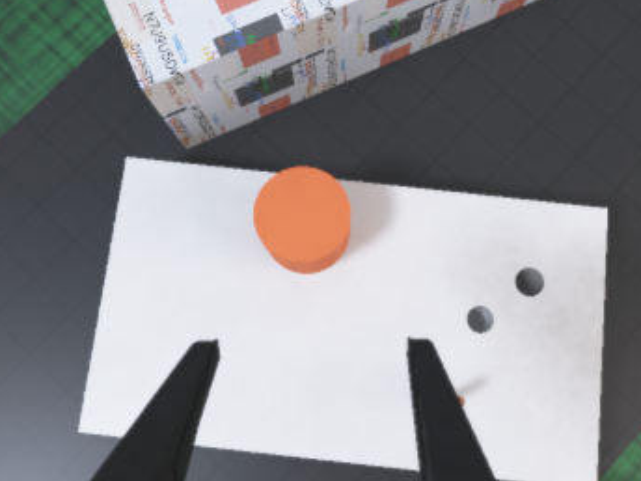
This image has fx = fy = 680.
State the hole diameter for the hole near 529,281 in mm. about 11 millimetres
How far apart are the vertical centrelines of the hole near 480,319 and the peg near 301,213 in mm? about 75 millimetres
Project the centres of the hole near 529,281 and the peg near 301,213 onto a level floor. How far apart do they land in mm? about 88 millimetres
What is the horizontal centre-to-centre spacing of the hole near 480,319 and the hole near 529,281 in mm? about 24 millimetres
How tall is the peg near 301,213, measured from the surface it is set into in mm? about 32 millimetres
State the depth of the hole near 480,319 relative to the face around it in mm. about 16 millimetres
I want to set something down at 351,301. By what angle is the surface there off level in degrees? about 0 degrees
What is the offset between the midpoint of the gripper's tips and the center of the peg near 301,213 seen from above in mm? about 48 millimetres
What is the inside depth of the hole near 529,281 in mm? about 22 millimetres
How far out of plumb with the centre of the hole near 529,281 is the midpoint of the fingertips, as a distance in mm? about 82 millimetres
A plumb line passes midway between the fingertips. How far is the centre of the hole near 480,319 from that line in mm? about 59 millimetres
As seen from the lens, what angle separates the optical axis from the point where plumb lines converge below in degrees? about 10 degrees
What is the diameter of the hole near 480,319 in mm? about 11 millimetres
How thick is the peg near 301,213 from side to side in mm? about 34 millimetres
